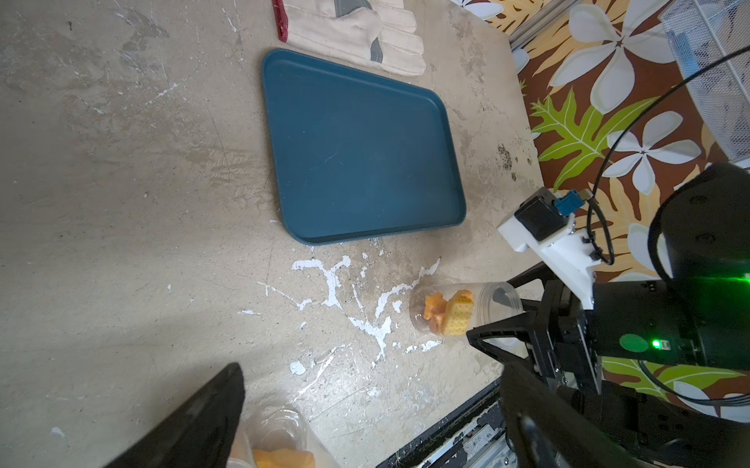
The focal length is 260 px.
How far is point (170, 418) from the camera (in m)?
0.07
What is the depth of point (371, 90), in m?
0.38
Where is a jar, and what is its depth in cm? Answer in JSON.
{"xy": [470, 304], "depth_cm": 30.2}
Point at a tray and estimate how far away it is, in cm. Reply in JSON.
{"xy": [368, 179], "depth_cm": 35.3}
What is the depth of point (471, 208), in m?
0.47
